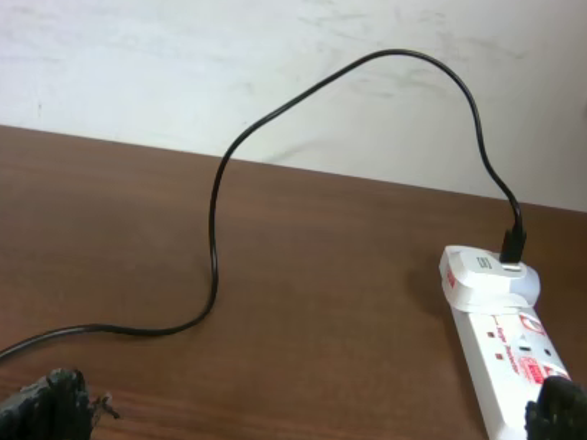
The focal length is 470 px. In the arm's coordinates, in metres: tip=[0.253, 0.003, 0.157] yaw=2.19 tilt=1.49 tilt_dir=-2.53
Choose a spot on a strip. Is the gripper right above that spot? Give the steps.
Strip: pixel (514, 363)
Going straight down, the gripper lands: below the image
Error right in the image: about 0.155 m
Error up in the image: about 0.168 m
Image right, in the arm's axes = (cos(yaw), sin(yaw)) = (cos(2.19), sin(2.19)) = (-0.580, 0.814)
Image up, in the arm's axes = (-sin(yaw), cos(yaw)) = (-0.814, -0.580)
Move = error right * image right + error up * image up = 0.155 * (-0.580, 0.814) + 0.168 * (-0.814, -0.580) = (-0.227, 0.029) m
Goal = tip + move = (0.253, 0.003) + (-0.227, 0.029) = (0.026, 0.032) m
Length of the move = sqrt((-0.227)^2 + 0.029^2) = 0.229 m
Lined up (within 0.02 m)? 0.229 >= 0.02, so no
